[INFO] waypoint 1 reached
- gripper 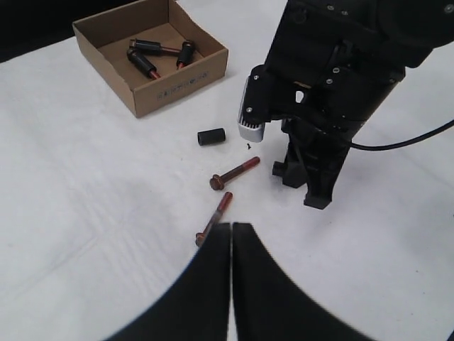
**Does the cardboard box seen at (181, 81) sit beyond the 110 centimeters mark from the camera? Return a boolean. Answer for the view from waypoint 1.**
False

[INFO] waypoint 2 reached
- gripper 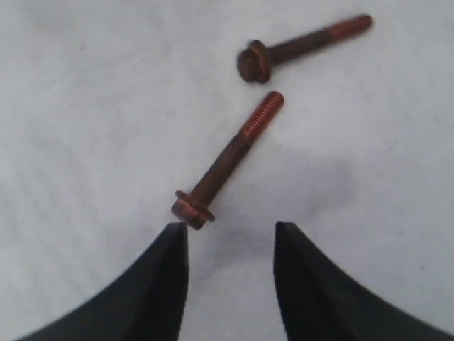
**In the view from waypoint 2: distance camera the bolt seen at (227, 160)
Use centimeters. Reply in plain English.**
Looking through the camera, the bolt seen at (227, 160) is about 15.5 centimeters away.

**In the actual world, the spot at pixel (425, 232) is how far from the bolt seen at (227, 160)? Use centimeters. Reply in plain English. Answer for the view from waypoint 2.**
Measured in 3D, the distance from the spot at pixel (425, 232) to the bolt seen at (227, 160) is 10.4 centimeters.

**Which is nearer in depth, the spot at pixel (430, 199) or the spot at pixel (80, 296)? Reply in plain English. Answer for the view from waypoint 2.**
In the depth comparison of the spot at pixel (430, 199) and the spot at pixel (80, 296), the closer one is the spot at pixel (80, 296).

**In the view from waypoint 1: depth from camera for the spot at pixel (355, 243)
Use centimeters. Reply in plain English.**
The distance between the lens and the spot at pixel (355, 243) is 39.9 centimeters.

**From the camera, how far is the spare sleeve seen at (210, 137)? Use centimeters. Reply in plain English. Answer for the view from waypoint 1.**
In camera coordinates, the spare sleeve seen at (210, 137) has a depth of 43.7 centimeters.

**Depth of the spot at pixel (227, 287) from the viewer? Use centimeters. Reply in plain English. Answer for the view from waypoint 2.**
The distance from the camera to the spot at pixel (227, 287) is 15.7 centimeters.

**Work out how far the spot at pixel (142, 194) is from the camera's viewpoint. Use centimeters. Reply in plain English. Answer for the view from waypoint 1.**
From where the picture was taken, the spot at pixel (142, 194) is about 39.8 centimeters away.

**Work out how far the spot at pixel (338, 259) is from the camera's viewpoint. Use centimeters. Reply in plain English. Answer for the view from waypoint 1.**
Relative to the camera, the spot at pixel (338, 259) sits at a depth of 38.7 centimeters.

